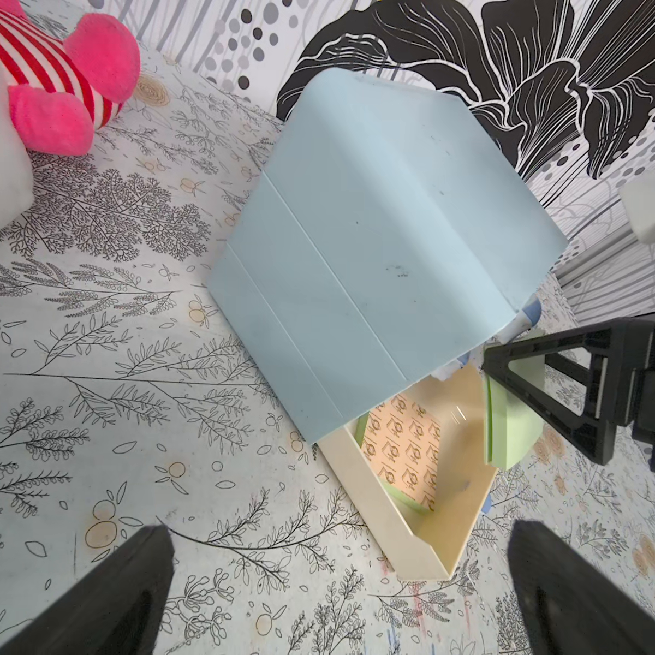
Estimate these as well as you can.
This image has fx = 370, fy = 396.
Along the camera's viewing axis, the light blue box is 16.3 cm out.
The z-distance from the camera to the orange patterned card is 29.7 cm.
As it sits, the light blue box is 16.8 cm tall.
